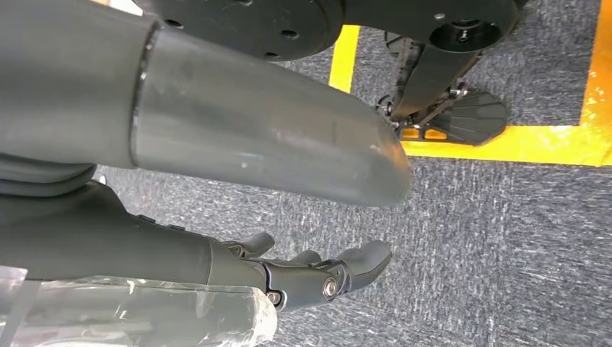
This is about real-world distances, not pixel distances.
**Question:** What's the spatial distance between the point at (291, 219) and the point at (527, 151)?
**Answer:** approx. 523 millimeters

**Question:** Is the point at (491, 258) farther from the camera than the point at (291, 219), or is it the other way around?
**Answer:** the point at (291, 219)

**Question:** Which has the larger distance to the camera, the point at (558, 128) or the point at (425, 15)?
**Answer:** the point at (558, 128)

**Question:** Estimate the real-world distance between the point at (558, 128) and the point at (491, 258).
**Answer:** approx. 245 millimeters

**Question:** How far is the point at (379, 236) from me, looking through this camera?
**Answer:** approx. 667 millimeters

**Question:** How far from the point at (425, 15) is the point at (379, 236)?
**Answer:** approx. 512 millimeters

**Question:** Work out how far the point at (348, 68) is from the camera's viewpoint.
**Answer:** approx. 764 millimeters

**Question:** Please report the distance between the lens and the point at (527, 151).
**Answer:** approx. 531 millimeters

